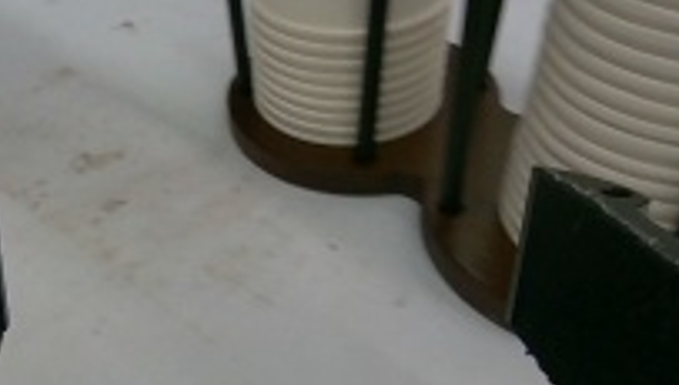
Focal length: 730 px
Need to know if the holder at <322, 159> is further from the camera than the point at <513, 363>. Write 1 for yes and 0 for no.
1

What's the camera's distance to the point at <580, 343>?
9.9 centimetres.

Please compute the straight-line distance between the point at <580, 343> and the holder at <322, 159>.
17.5 centimetres.

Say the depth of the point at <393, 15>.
24.6 centimetres.

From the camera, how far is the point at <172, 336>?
21.6 centimetres.

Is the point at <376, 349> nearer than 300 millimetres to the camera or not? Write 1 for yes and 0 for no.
1

